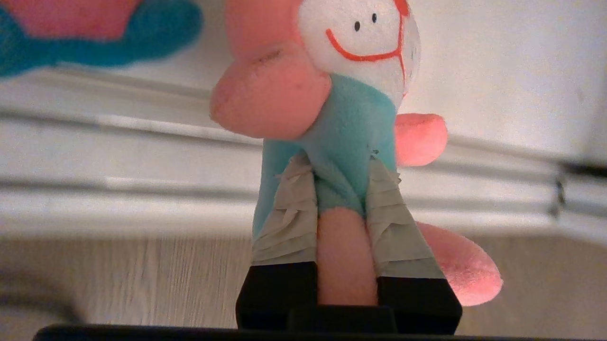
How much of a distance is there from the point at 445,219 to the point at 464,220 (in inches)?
1.80

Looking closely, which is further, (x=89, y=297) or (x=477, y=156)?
(x=477, y=156)

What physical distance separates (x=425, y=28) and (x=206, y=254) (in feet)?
1.075

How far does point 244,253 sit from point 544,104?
0.464 m

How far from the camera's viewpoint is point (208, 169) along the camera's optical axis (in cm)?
25.6

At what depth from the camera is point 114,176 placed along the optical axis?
228 millimetres

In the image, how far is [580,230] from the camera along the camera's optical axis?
0.412 meters

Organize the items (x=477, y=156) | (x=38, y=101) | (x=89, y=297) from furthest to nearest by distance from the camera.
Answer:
(x=477, y=156) → (x=89, y=297) → (x=38, y=101)

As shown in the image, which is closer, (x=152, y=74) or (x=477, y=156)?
(x=152, y=74)

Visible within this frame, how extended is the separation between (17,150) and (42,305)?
0.488 ft

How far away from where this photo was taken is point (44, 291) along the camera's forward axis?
10.37 inches

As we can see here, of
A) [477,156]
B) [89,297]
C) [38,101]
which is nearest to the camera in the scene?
[38,101]

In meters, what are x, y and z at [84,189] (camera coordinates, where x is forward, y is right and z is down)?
(0.220, -0.155, 0.012)

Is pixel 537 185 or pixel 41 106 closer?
pixel 41 106

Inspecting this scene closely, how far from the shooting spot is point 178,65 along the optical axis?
8.98 inches

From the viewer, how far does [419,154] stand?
7.03 inches

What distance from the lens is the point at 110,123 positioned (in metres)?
0.221

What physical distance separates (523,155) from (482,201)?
101 millimetres

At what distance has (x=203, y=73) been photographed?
0.776ft

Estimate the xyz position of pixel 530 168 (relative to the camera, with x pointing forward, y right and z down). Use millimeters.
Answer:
(456, 341, -5)

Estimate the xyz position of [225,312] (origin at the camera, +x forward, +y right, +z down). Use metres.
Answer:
(0.347, -0.085, 0.158)

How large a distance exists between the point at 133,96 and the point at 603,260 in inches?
43.41

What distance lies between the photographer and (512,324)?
0.622m
